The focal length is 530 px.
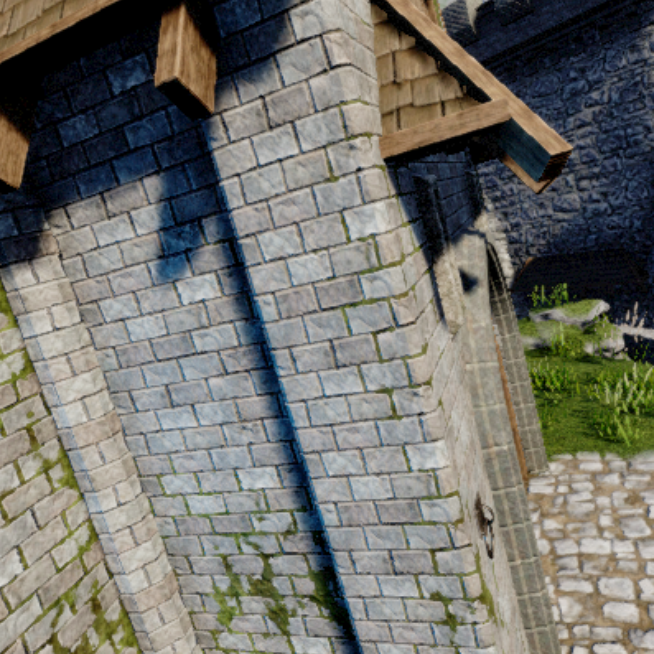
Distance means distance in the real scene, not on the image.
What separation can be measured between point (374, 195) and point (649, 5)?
21253 mm

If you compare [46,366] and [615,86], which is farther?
[615,86]

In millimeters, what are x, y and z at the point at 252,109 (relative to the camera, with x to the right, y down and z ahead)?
(-431, -1274, 3042)

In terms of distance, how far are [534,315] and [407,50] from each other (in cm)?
1156

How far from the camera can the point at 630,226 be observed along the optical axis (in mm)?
20729

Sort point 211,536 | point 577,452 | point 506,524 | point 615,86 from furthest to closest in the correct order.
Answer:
point 615,86 → point 577,452 → point 506,524 → point 211,536

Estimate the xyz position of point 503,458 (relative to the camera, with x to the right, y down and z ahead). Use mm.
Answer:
(1540, 1141, 4604)

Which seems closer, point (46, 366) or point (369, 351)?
point (369, 351)

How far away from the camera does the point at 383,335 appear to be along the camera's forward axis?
316cm

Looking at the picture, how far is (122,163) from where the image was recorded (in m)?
3.71

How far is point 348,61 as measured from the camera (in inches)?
111

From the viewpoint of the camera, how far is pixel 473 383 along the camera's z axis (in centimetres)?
460

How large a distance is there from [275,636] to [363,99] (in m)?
4.18

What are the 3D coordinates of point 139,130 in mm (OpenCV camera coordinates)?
(-1281, -1345, 3586)

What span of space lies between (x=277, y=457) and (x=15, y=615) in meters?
2.09

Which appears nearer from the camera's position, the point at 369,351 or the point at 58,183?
the point at 369,351

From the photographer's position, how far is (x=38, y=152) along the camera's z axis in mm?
3934

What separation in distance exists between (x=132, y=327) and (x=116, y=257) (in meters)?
0.54

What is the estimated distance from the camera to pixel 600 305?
12.4m

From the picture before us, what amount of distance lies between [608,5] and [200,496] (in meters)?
22.1

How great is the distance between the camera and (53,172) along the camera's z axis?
3.94 metres

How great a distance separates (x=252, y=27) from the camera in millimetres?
2905

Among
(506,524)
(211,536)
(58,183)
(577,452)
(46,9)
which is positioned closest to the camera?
(46,9)
